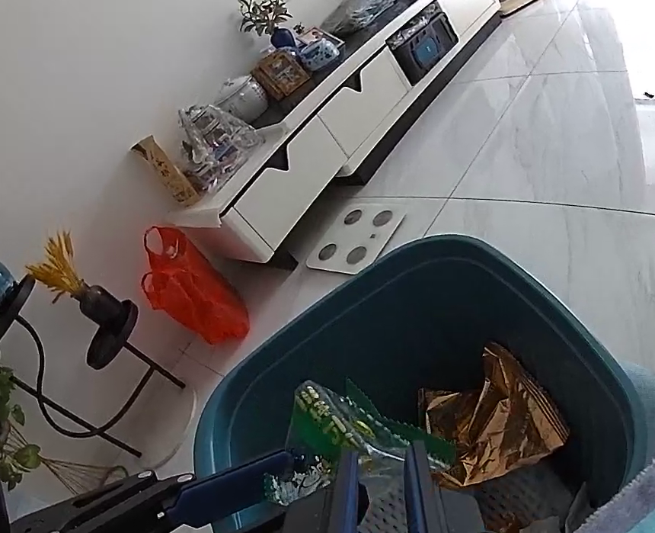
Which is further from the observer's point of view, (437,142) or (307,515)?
(437,142)

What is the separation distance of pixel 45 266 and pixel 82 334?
13.77 inches

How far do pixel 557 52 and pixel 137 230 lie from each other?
181.7 cm

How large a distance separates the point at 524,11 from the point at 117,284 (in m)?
2.457

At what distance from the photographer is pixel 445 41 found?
1.908m

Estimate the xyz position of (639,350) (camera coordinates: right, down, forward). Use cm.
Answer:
(59.5, 14.0, 74.5)

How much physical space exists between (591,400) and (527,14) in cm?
267.5

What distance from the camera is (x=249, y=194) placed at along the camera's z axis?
144.5 centimetres

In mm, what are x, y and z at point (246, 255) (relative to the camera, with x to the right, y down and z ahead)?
(-266, -41, 1529)

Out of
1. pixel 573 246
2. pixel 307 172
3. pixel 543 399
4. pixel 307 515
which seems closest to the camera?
pixel 307 515

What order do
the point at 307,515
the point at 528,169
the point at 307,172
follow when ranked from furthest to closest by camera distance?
the point at 307,172, the point at 528,169, the point at 307,515

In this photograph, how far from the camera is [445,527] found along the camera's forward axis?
0.078 m

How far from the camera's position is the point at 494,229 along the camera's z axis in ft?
3.914

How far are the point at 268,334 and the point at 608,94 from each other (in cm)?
141.5

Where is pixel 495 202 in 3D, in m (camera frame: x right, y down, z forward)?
(0.469, -0.192, 1.267)

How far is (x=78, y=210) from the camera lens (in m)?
1.399

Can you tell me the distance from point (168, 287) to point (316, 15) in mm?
1369

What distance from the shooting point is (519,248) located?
1095 mm

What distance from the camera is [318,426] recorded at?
163 mm

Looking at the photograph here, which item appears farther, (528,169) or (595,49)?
(595,49)

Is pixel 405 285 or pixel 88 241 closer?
pixel 405 285

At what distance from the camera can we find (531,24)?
2.044m

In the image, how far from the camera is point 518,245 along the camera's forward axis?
43.60 inches
